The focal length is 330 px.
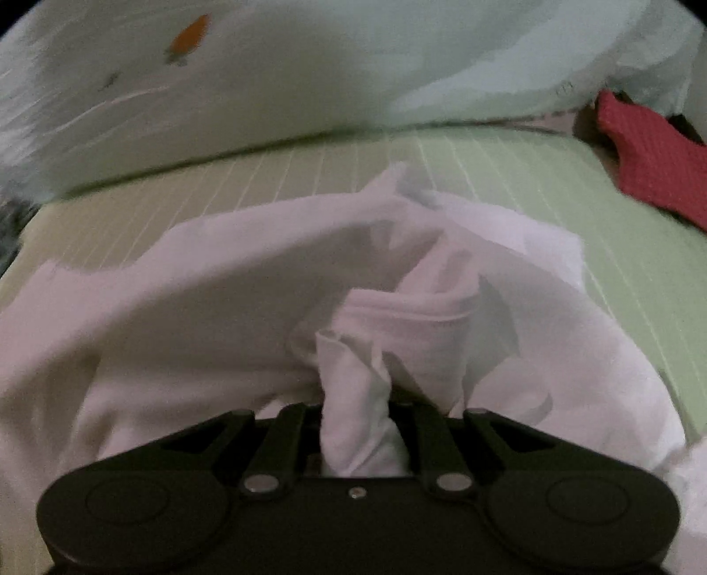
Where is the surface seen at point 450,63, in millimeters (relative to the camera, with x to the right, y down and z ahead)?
(103, -280, 293)

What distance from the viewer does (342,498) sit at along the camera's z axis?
51 mm

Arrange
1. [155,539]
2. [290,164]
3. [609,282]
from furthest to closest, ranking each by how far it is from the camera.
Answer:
[290,164] → [609,282] → [155,539]

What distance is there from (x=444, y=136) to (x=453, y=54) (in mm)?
115

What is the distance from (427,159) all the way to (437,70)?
0.116 m

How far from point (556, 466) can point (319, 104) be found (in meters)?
0.393

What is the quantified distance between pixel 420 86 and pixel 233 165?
247 mm

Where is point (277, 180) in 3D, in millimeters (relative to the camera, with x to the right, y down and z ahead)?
(-90, -134, 324)

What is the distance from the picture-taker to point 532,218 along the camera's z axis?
10.25 inches

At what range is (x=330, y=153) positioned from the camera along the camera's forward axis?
1.166ft

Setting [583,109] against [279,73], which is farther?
[583,109]

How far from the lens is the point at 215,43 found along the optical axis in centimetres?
23.3

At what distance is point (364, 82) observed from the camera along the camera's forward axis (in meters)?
0.309

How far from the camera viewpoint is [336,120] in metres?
0.353

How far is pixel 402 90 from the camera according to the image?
0.325m

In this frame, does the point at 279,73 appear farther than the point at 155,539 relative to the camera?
Yes

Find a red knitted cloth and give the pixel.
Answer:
[654,151]

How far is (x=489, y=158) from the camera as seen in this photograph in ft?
1.100
